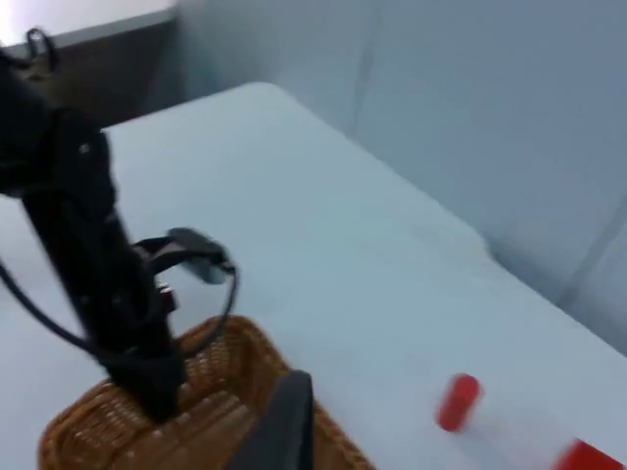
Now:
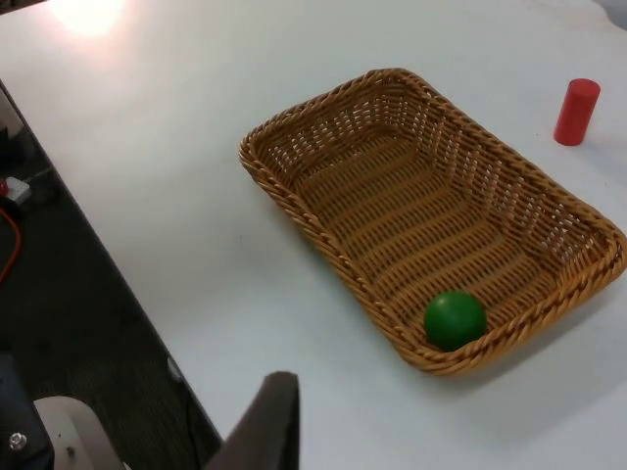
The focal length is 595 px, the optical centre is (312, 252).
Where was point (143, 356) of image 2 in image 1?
out of view
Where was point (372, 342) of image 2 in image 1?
out of view
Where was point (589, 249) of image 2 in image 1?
out of view
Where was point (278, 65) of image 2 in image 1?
hidden
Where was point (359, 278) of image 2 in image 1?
out of view
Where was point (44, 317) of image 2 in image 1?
out of view
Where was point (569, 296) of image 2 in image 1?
out of view
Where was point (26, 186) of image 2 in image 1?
out of view
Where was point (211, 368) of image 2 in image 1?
out of view
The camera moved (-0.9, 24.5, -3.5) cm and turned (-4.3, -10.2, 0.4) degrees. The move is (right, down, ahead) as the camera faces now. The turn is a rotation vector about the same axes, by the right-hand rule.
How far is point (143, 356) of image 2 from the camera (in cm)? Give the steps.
Match in image 1: out of view, so can't triangulate
Estimated depth: about 134.5 cm
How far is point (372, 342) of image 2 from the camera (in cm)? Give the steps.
Match in image 1: out of view, so can't triangulate
Estimated depth: about 45.5 cm
